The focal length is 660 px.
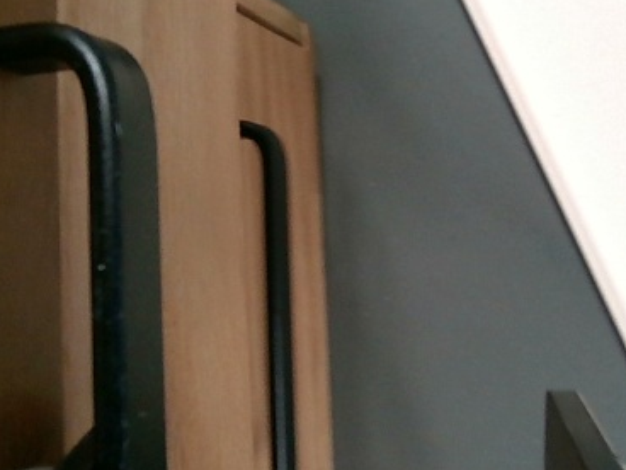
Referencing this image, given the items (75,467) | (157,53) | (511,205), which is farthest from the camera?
(511,205)

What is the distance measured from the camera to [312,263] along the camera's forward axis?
15.33 inches

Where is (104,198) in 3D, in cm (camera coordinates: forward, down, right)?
(13.2, -0.7, -4.0)

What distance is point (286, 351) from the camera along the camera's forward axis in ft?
0.930

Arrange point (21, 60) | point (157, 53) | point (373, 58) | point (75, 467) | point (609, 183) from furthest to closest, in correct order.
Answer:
point (373, 58), point (609, 183), point (157, 53), point (21, 60), point (75, 467)

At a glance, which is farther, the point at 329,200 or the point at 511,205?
the point at 329,200

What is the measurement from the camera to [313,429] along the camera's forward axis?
0.380 m

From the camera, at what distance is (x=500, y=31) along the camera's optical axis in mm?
361

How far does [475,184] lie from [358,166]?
0.073 metres

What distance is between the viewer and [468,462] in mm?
380

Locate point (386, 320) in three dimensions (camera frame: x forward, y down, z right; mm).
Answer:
(396, 51, 45)

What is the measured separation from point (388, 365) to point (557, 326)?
0.333 feet

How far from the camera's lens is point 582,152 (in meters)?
0.347

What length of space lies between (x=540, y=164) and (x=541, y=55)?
0.062 meters

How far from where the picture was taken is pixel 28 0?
0.165 meters

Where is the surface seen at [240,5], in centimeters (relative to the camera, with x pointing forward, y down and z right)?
(31.5, -11.1, -3.5)

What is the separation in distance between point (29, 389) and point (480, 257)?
0.267 metres

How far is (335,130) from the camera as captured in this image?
0.403 metres

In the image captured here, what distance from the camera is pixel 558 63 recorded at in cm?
35.0

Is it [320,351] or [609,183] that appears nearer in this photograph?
[609,183]

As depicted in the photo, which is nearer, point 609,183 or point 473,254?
point 609,183

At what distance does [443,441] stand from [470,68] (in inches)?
8.57

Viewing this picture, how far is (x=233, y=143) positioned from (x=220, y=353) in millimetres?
76
